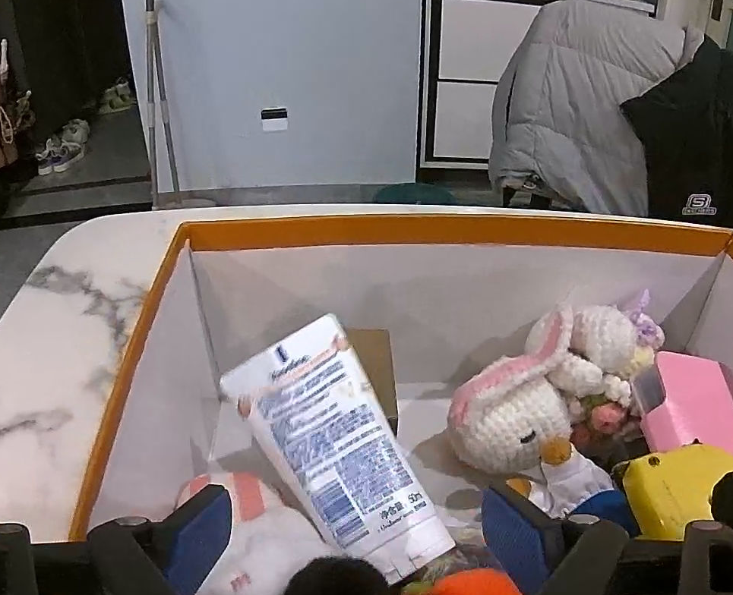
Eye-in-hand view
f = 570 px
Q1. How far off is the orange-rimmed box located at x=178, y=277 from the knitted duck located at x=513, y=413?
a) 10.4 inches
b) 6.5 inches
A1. b)

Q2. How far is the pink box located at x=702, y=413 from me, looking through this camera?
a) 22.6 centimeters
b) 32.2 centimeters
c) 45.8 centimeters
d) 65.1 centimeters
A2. a)

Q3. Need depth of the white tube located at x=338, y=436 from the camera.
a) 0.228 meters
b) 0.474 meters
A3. a)

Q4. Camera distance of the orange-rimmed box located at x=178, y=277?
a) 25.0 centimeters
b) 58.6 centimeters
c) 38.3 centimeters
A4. a)

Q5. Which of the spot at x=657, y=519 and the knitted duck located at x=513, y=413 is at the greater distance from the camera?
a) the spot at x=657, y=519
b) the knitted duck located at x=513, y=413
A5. b)

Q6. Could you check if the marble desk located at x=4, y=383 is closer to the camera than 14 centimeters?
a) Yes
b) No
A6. b)

